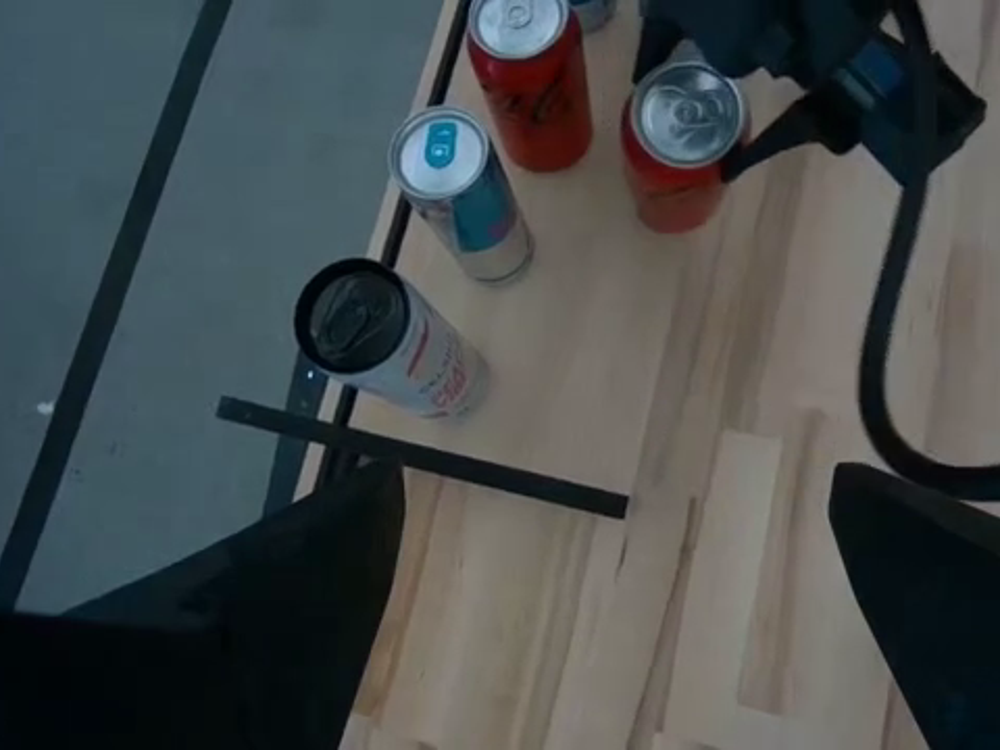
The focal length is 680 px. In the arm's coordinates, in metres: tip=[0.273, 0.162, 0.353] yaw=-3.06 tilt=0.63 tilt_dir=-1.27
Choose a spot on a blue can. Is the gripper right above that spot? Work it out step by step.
Blue can: pixel (459, 188)
Going straight down, the gripper lands at: (675, 548)
Error right in the picture ≈ -0.097 m
Error up in the picture ≈ 0.169 m
Picture right, in the arm's axes = (cos(yaw), sin(yaw)) = (cos(-3.06), sin(-3.06)) = (-0.997, -0.082)
Picture up, in the arm's axes = (-sin(yaw), cos(yaw)) = (0.082, -0.997)
Move = error right * picture right + error up * picture up = -0.097 * (-0.997, -0.082) + 0.169 * (0.082, -0.997) = (0.111, -0.161) m
New position = tip + move = (0.273, 0.162) + (0.111, -0.161) = (0.384, 0.001) m
Length of the move = sqrt(0.111^2 + (-0.161)^2) = 0.196 m
Lined up (within 0.02 m)? 0.196 >= 0.02, so no
